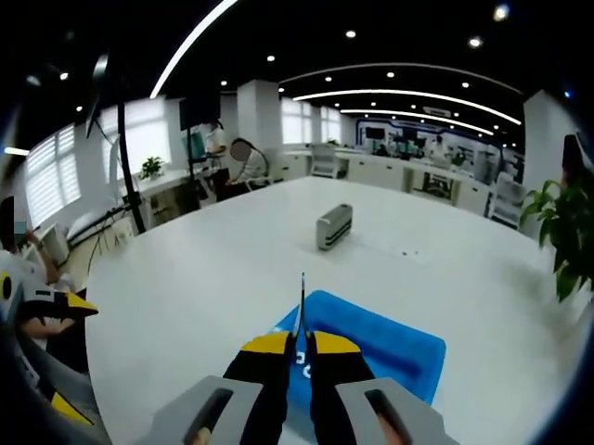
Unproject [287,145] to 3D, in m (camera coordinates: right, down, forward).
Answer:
(-0.352, -2.660, 5.199)

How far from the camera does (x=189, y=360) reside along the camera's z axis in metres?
0.18

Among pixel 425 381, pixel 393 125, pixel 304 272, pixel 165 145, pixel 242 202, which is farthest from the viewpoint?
pixel 393 125

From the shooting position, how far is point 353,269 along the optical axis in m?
0.35

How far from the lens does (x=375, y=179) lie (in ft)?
7.94

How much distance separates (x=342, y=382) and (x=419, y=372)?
0.19m

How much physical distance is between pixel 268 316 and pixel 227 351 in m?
0.08

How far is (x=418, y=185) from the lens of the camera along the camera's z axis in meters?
3.79

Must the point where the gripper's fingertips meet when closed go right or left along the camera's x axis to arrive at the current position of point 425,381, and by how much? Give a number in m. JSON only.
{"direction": "right", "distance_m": 0.121}

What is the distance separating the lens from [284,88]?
4.20 metres

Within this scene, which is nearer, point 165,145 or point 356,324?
point 356,324

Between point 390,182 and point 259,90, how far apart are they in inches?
125.15

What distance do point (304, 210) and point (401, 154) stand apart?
17.036ft

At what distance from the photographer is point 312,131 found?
5.54m

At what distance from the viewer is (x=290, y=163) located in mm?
3320

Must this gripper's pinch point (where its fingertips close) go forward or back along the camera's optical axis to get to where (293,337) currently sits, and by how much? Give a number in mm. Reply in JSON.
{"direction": "back", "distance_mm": 28}

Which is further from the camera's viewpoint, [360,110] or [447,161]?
[360,110]

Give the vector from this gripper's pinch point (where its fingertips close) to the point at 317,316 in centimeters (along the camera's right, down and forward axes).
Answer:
(1.9, 3.7, 10.5)

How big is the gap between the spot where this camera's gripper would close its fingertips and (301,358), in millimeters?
102

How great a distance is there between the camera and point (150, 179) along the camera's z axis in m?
2.15

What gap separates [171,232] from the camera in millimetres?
514

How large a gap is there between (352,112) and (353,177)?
175.31 inches

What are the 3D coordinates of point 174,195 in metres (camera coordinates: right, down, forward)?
(-1.773, -0.600, 2.325)

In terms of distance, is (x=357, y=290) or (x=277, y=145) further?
(x=277, y=145)

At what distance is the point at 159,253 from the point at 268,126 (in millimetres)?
4184

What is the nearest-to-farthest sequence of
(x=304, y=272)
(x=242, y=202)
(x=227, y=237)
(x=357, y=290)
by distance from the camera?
(x=357, y=290) < (x=304, y=272) < (x=227, y=237) < (x=242, y=202)

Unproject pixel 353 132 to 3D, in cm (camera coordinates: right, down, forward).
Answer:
(176.9, -348.2, 564.1)
